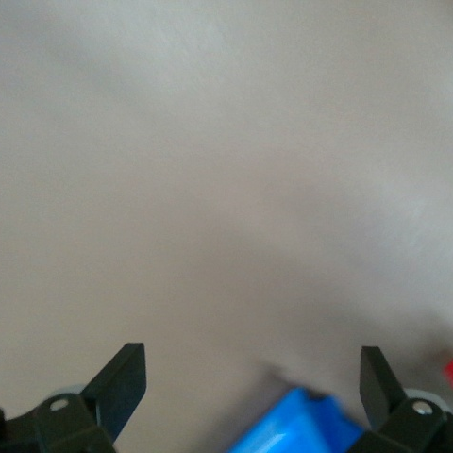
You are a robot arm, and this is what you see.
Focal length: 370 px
To aim the arm at the blue bin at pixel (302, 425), jog it 4.3cm right and 21.6cm down.
